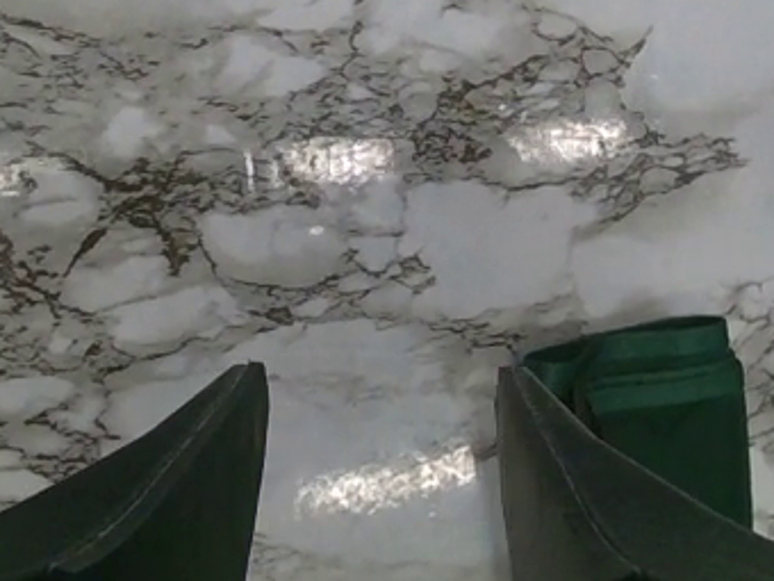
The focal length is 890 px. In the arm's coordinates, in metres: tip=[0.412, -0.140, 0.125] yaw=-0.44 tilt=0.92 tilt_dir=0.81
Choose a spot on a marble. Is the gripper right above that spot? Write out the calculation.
Marble: pixel (135, 55)
Going straight down, the gripper lands at: (248, 338)
Error right in the image ≈ -0.030 m
Error up in the image ≈ 0.075 m
Image right, in the arm's axes = (cos(yaw), sin(yaw)) = (cos(-0.44), sin(-0.44)) = (0.905, -0.426)
Image up, in the arm's axes = (-sin(yaw), cos(yaw)) = (0.426, 0.905)
Move = error right × image right + error up × image up = -0.030 × (0.905, -0.426) + 0.075 × (0.426, 0.905) = (0.005, 0.081) m
Target = tip + move = (0.412, -0.140) + (0.005, 0.081) = (0.417, -0.059) m
Length of the move = √(0.005² + 0.081²) = 0.081 m
Lined up (within 0.02 m)? 0.081 ≥ 0.02, so no
